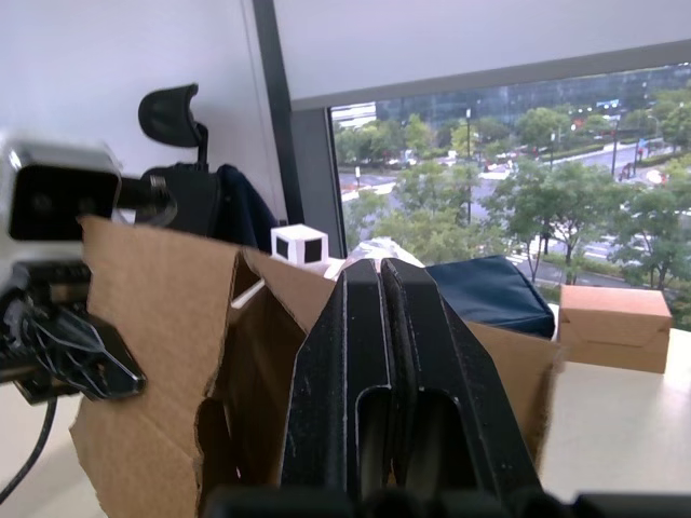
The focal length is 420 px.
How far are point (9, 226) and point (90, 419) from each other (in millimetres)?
87

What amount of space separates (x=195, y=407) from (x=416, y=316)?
0.253 ft

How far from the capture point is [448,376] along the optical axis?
63 mm

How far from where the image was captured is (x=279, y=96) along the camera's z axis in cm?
115.8

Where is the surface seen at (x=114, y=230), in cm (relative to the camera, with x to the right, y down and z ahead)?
(-8.9, -1.0, 16.1)

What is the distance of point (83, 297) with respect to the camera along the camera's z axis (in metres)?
0.185

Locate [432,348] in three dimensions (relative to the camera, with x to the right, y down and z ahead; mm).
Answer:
(13, 14, 66)

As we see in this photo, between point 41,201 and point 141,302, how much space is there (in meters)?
0.080

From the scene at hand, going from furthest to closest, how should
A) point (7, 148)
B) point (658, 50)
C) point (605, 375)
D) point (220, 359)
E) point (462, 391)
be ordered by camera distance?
point (658, 50), point (605, 375), point (7, 148), point (220, 359), point (462, 391)

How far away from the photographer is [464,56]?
89.6 cm

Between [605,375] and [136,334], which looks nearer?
[136,334]

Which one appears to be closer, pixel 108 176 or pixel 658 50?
pixel 108 176

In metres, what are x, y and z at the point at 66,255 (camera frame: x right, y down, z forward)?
(-0.130, -0.001, 0.194)

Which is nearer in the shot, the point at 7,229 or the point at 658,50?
the point at 7,229

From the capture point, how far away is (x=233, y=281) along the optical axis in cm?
10.9

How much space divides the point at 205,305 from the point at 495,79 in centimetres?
93.2

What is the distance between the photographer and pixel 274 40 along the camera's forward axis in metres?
1.104

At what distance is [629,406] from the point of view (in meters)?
0.416

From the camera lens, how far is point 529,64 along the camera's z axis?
0.850 metres

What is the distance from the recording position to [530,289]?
0.562 meters

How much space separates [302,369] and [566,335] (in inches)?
20.42

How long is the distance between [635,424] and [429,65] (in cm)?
79.7

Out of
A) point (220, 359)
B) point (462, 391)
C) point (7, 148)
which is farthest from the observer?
point (7, 148)
